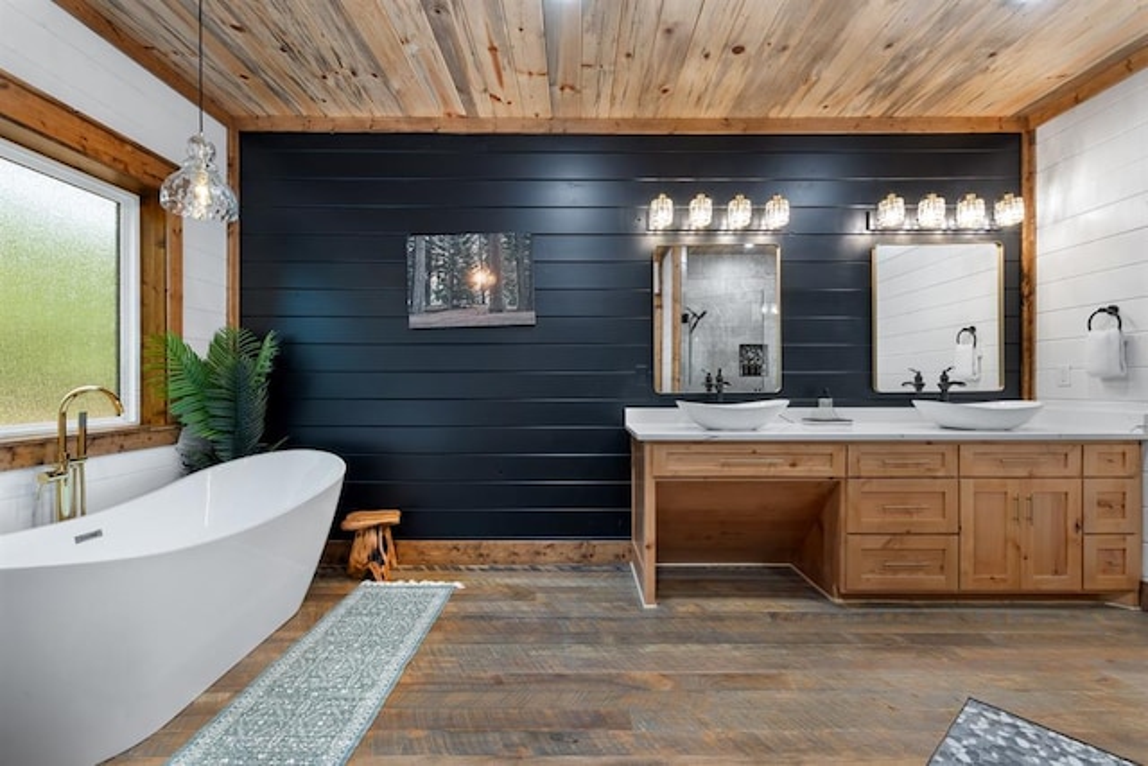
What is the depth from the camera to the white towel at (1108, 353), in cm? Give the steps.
Opposite edges: (1106, 328), (1106, 380)
Physical span across the line of sight: about 24.1 cm
Span in pixels = 380 - 328 = 52 px
Focal length: about 520 px
Depth = focal length * physical span / span in pixels = 520 * 24.1 / 52 = 241.0 cm
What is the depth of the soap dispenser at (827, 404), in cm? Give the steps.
Opposite edges: (803, 420), (852, 420)
Physical span across the line of sight: about 26.6 cm
Span in pixels = 852 - 803 = 49 px
Depth = focal length * physical span / span in pixels = 520 * 26.6 / 49 = 282.3 cm
